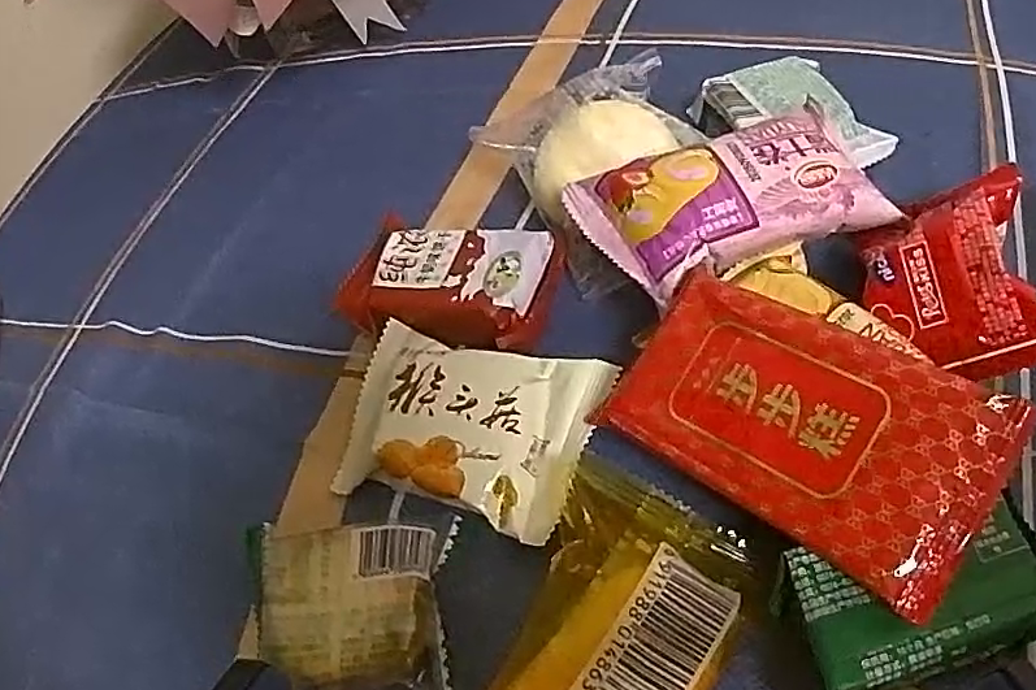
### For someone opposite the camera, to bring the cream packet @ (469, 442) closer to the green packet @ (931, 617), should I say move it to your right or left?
left

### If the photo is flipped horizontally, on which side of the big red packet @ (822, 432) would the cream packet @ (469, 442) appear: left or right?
right

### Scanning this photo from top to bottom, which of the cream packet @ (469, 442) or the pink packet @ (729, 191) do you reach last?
the cream packet

